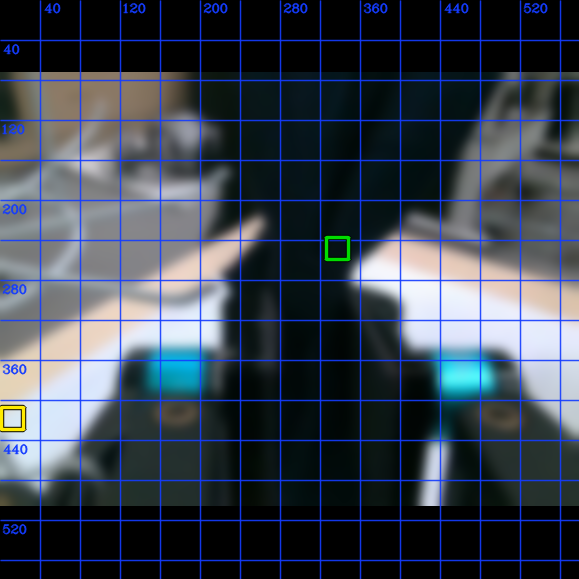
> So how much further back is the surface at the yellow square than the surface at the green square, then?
approx. 27.1 centimetres
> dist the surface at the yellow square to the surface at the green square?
approx. 35.7 centimetres
